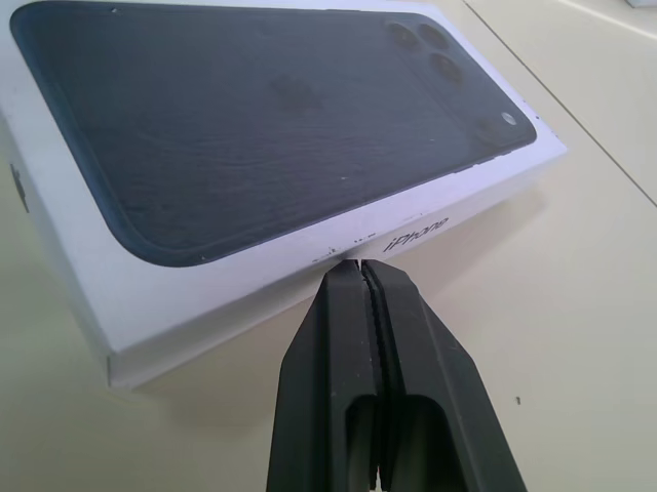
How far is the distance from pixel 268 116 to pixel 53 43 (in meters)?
0.05

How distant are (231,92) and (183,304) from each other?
0.186ft

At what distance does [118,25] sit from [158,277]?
0.222 ft

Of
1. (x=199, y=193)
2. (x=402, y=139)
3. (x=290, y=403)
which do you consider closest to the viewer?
(x=290, y=403)

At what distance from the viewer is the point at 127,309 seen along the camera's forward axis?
6.9 centimetres

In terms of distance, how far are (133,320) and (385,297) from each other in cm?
4.4

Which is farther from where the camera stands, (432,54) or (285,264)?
(432,54)

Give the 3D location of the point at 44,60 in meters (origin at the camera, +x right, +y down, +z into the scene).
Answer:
(-0.060, -0.040, 0.086)

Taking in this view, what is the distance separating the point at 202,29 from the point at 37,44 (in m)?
0.04

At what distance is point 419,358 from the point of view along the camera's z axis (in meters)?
0.06

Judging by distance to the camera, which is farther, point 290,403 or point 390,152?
point 390,152

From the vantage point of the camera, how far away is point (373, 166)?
107mm

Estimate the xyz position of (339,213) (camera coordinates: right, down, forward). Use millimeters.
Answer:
(4, -7, 95)

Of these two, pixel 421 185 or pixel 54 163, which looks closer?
pixel 54 163

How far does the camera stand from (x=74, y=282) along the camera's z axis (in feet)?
0.23

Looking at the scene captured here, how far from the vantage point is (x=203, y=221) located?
0.08 m

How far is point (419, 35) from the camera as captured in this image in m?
0.16

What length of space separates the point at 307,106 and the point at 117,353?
3.01 inches

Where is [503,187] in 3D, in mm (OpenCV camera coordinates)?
(62, -20, 139)

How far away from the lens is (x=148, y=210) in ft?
0.26

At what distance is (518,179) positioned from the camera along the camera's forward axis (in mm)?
144

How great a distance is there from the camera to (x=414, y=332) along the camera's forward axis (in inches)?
2.65

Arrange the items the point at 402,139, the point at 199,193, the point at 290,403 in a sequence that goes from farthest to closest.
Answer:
the point at 402,139 → the point at 199,193 → the point at 290,403
